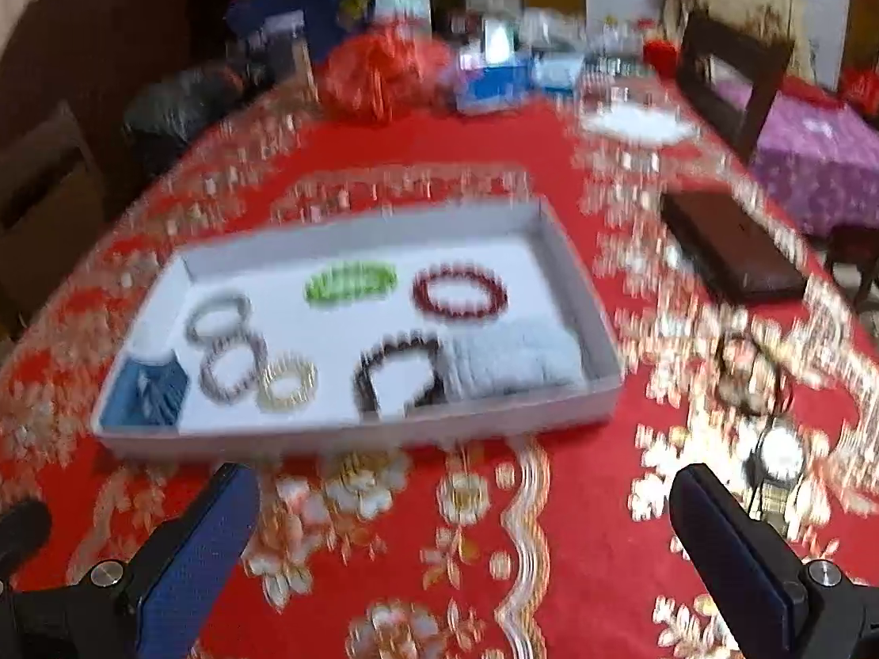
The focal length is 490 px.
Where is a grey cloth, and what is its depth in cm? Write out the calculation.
Location: (517, 365)
Endpoints: (437, 367), (581, 349)
Size in the image = √((581 − 437)² + (367 − 349)²) = 145 px
Real size ≈ 8.2 cm
Distance from the camera = focal length × real size / size in the image = 490 × 8.2 / 145 = 27.7 cm
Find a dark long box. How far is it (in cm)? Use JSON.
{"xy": [731, 242], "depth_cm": 37.4}
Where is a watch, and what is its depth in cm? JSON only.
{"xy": [782, 460], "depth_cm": 22.8}
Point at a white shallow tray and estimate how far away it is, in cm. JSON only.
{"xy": [572, 274], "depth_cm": 34.3}
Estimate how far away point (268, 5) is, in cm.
73.3
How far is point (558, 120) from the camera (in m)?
0.65
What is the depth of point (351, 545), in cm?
23.3
